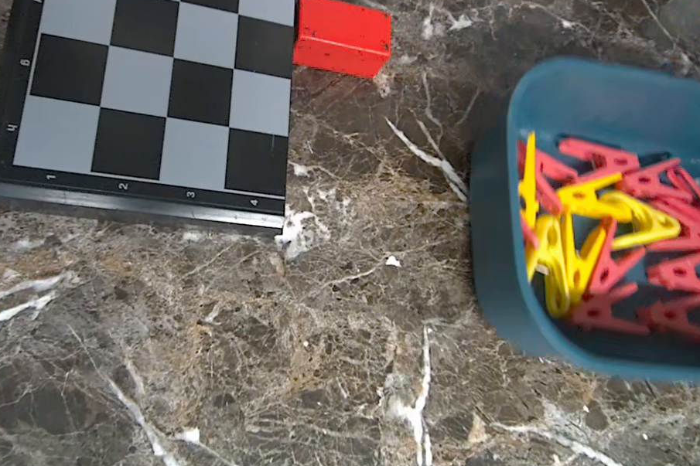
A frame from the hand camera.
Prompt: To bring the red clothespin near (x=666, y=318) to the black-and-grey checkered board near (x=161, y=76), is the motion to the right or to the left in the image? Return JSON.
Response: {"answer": "left"}

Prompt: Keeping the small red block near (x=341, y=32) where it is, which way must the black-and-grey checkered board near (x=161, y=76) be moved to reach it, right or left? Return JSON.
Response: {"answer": "right"}

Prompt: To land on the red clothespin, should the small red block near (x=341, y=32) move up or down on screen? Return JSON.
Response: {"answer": "down"}

